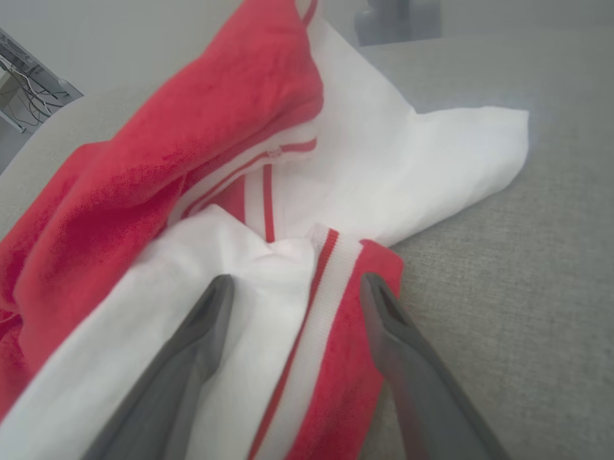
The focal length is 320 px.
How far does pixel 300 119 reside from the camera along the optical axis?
0.10 meters

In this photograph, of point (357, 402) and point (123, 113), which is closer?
point (357, 402)

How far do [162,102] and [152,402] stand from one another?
76 millimetres

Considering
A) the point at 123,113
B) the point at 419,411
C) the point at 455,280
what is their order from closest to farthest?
1. the point at 419,411
2. the point at 455,280
3. the point at 123,113

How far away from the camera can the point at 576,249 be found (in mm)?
111

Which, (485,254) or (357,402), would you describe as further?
(485,254)

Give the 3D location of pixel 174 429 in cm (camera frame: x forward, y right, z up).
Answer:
(6.0, -2.6, -3.9)

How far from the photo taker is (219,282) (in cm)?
9.7

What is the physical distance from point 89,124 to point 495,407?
0.41m

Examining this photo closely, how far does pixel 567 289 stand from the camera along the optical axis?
0.347 ft

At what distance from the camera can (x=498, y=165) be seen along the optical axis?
0.410ft

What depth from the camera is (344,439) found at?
0.10m

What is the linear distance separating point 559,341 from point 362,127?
0.336 ft

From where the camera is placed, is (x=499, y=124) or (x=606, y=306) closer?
(x=606, y=306)

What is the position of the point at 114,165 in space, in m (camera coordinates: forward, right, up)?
(0.083, -0.052, 0.017)

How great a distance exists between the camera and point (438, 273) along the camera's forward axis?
122 mm

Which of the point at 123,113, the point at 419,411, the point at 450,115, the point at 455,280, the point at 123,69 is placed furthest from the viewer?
the point at 123,69

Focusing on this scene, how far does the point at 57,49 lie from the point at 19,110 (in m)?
0.76

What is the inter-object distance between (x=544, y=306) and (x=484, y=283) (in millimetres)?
19

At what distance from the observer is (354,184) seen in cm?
13.3

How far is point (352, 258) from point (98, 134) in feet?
1.01

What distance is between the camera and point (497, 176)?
126 millimetres

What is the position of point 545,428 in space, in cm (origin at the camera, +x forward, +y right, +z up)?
(9.0, 6.8, -5.6)
